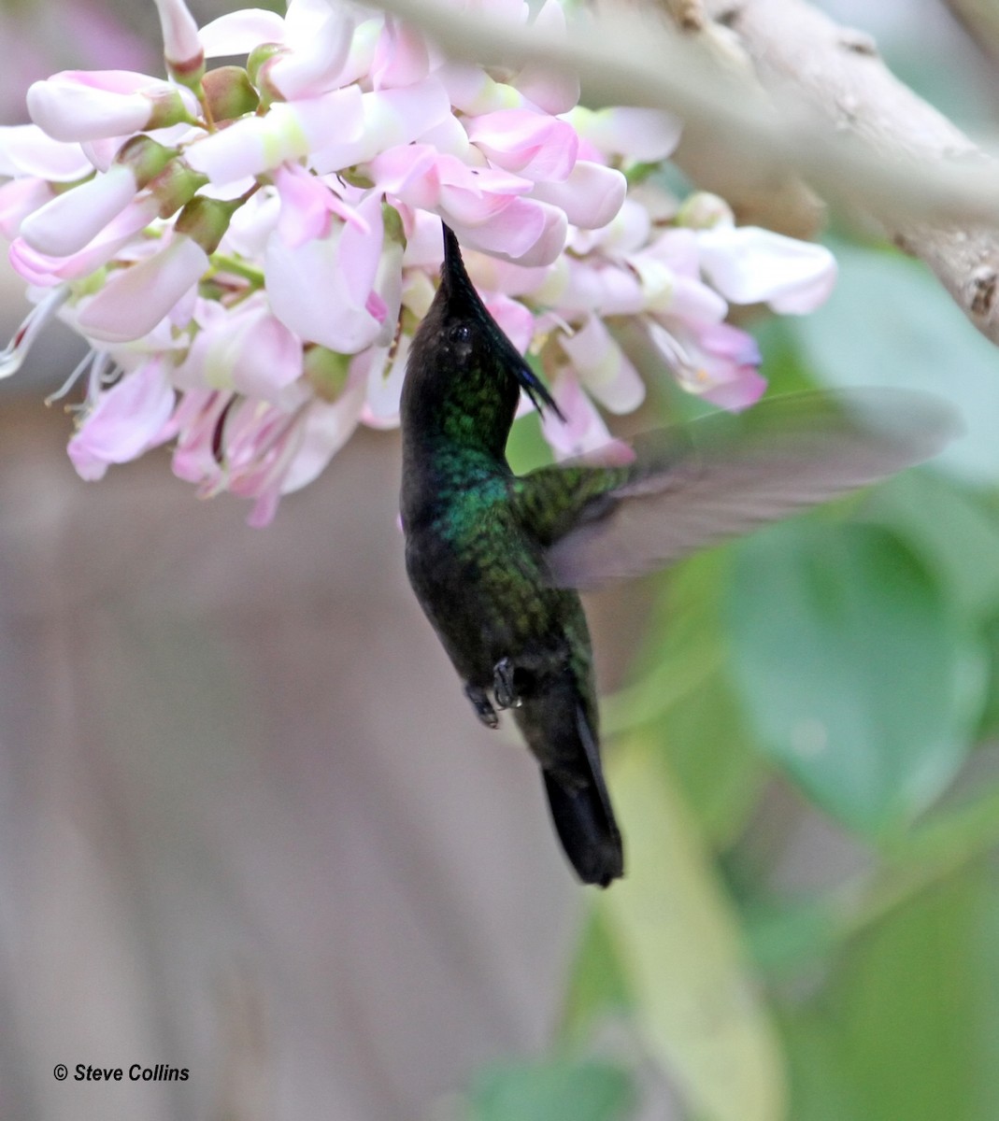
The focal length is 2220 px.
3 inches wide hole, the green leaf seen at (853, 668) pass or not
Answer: yes
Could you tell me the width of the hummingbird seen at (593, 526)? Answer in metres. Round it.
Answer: 0.06 metres
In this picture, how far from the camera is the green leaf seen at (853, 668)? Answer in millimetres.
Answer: 345 millimetres
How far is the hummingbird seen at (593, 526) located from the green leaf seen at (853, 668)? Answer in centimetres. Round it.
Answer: 10 centimetres
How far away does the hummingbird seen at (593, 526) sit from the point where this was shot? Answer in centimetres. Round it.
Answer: 26 centimetres
